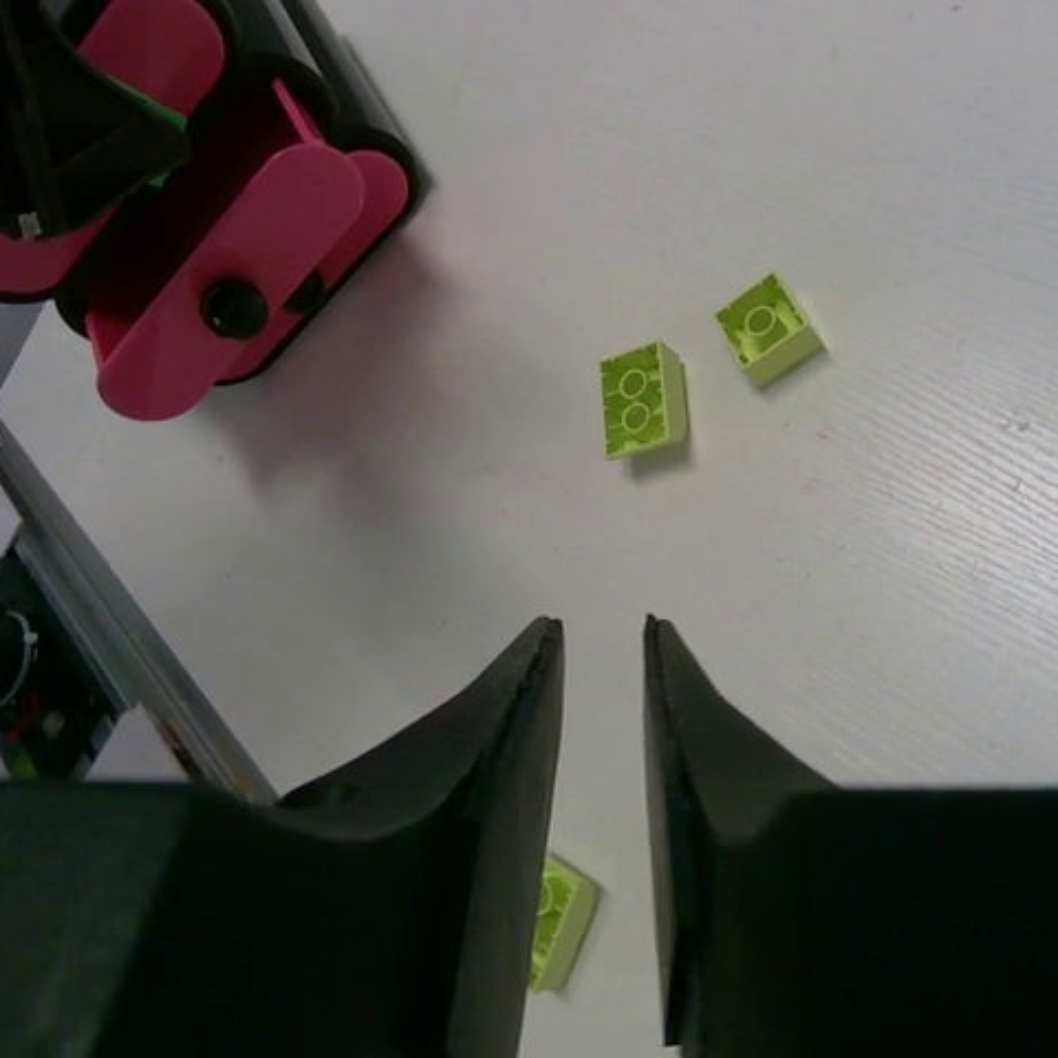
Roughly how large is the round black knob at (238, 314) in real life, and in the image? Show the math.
Real size: about 2.9 cm
Edge pixels: (211, 287), (257, 333)
Size in the image = sqrt((257 - 211)^2 + (333 - 287)^2) = 65 px
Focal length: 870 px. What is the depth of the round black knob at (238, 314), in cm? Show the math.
Distance = focal length * real size / size in the image = 870 * 2.9 / 65 = 38.8 cm
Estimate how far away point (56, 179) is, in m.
0.305
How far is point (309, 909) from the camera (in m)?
0.042
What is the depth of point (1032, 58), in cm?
33.7
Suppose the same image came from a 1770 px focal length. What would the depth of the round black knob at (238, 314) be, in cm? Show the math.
Distance = focal length * real size / size in the image = 1770 * 2.9 / 65 = 79.0 cm
